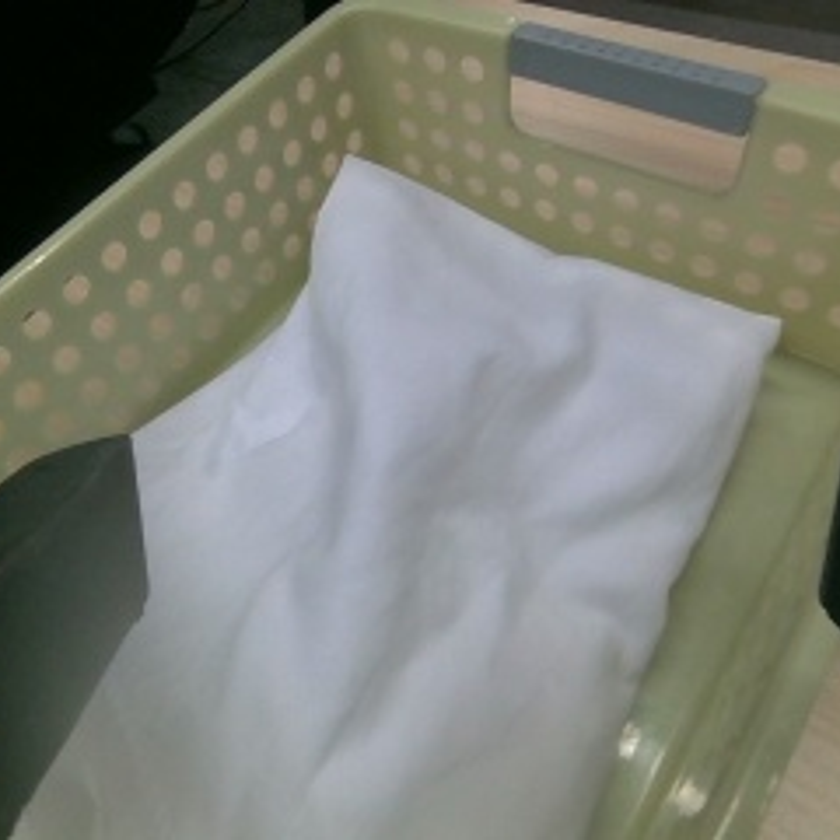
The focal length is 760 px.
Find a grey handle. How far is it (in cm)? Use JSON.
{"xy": [635, 75], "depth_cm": 22.2}
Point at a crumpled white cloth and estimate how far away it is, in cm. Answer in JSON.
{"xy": [425, 561], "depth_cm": 18.0}
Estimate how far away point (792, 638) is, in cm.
12.7
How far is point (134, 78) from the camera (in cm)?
153.6
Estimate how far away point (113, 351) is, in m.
0.24
